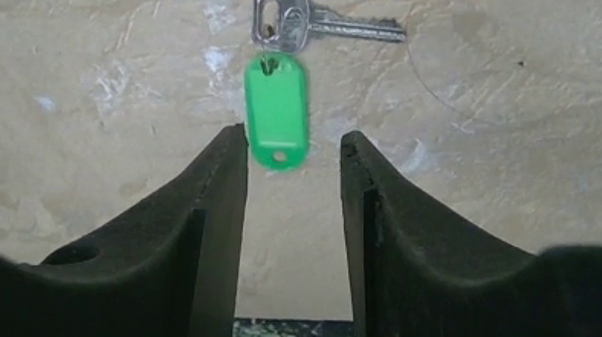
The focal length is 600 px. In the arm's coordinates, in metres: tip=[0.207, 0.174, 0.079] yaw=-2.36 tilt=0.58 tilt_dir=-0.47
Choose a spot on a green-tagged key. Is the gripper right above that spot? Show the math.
Green-tagged key: pixel (275, 80)
Going straight down, the gripper lands at: (333, 64)
Gap right in the picture: about -0.020 m
Gap up in the picture: about -0.005 m
Picture right, in the arm's axes = (cos(yaw), sin(yaw)) = (cos(-2.36), sin(-2.36)) = (-0.710, -0.704)
Picture up, in the arm's axes = (-sin(yaw), cos(yaw)) = (0.704, -0.710)
Move = gap right * picture right + gap up * picture up = -0.020 * (-0.710, -0.704) + (-0.005) * (0.704, -0.710) = (0.011, 0.018) m
New position = tip + move = (0.207, 0.174) + (0.011, 0.018) = (0.218, 0.192) m
Length of the move = sqrt(0.011^2 + 0.018^2) = 0.021 m
Lined up (within 0.02 m)? 0.021 >= 0.02, so no
